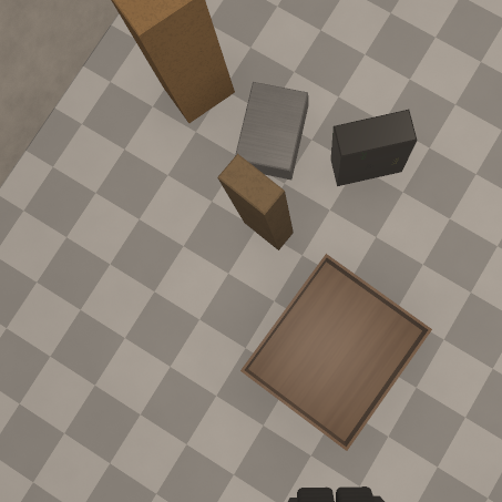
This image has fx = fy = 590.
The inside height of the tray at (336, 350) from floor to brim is 0.021 meters.
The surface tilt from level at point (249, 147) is 0°.
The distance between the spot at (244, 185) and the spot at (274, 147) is 0.103 meters.
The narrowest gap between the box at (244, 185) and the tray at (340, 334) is 0.028 meters.
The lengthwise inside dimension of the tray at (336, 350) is 0.089 meters.
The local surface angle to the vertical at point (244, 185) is 90°.
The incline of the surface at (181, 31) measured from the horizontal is 90°.
